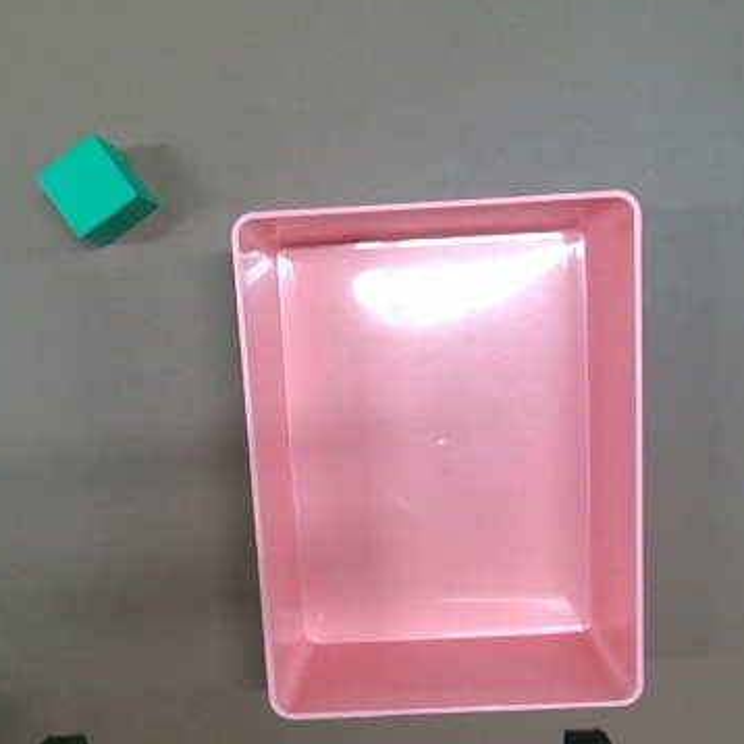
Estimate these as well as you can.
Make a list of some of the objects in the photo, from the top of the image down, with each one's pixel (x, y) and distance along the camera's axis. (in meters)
green cube: [94, 188]; 0.522 m
pink plastic tray: [443, 400]; 0.587 m

